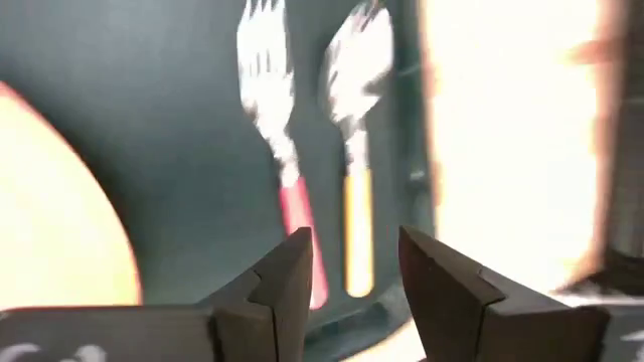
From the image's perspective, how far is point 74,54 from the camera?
15.8cm

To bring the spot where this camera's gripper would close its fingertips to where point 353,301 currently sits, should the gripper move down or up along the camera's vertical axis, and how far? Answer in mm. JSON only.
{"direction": "down", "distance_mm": 72}

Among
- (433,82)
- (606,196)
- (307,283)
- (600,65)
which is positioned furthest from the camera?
(606,196)

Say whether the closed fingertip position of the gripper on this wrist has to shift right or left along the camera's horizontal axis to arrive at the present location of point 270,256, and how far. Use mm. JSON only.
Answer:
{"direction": "left", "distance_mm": 24}

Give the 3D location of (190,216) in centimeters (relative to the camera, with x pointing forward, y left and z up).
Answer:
(19.5, 8.0, -1.9)

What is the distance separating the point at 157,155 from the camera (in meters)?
0.181

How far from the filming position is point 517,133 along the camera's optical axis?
28.6cm

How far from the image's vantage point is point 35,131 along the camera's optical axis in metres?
0.136

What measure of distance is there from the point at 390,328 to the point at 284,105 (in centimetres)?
18.2

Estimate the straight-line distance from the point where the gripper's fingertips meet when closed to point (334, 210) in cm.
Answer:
12.1

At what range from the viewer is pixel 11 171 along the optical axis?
14.7 cm

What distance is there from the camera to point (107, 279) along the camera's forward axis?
159 mm

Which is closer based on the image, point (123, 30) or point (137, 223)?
point (123, 30)

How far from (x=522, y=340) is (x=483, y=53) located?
0.847ft

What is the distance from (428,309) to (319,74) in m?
0.162

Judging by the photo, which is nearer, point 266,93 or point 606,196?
point 266,93

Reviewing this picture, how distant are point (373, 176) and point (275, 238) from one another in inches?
3.25

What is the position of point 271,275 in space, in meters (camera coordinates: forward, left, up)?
(0.071, 0.012, -0.020)

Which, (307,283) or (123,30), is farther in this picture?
(123,30)

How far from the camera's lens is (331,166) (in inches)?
8.76

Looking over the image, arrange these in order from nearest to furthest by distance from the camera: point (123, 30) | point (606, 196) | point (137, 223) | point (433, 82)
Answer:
point (123, 30) → point (137, 223) → point (433, 82) → point (606, 196)

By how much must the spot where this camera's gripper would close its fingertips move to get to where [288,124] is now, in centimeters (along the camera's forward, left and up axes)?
(9.6, 3.3, 5.7)

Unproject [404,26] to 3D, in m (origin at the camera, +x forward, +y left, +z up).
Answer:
(0.217, -0.053, 0.106)

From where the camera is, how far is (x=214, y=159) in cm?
19.3

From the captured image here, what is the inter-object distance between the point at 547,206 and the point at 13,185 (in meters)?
0.409

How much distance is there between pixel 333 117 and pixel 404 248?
133 mm

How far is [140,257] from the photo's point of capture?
0.189 metres
